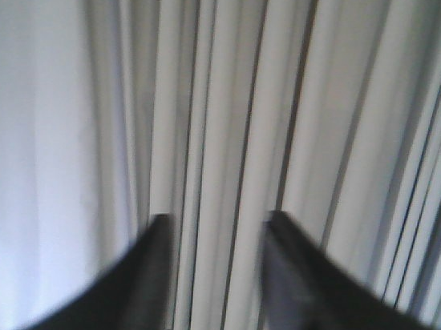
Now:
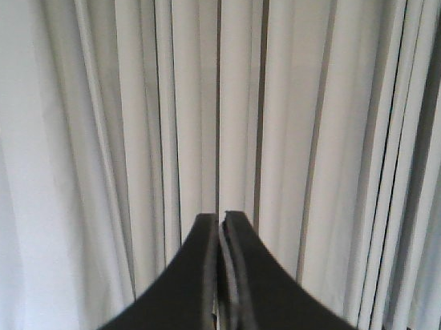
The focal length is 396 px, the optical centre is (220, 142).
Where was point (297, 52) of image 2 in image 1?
[331, 98]
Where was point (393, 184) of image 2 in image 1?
[412, 240]
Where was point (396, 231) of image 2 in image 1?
[409, 287]
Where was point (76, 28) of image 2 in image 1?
[119, 52]
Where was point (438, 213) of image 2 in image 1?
out of view
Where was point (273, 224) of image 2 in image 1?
hidden
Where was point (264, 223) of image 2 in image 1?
hidden
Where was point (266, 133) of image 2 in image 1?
[290, 172]
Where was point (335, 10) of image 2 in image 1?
[374, 62]
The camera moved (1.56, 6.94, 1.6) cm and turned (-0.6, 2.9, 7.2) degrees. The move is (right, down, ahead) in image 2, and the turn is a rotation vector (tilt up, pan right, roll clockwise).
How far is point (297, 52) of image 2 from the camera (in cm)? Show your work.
In image 1: (331, 98)
Lens distortion: small
With the camera's turn undone = (331, 98) rotated by (0.6, -2.9, -7.2) degrees = (303, 82)
Disparity in y = 82 - 52 = 30 px
Pixels from centre = 82 - 142 = -60 px
Depth = (focal length × move down - pixels from centre × move ahead) / disparity = (396 × 6.94 - (-60) × 1.6) / 30 = (2748.24 - (-96)) / 30 = 2844.24 / 30 = 94.8 cm
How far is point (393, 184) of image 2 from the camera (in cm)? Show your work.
In image 1: (412, 240)
Lens distortion: small
With the camera's turn undone = (412, 240) rotated by (0.6, -2.9, -7.2) degrees = (398, 210)
Disparity in y = 210 - 184 = 26 px
Pixels from centre = 210 - 142 = 68 px
Depth = (focal length × move down - pixels from centre × move ahead) / disparity = (396 × 6.94 - 68 × 1.6) / 26 = (2748.24 - 108.8) / 26 = 2639.44 / 26 = 101.5 cm
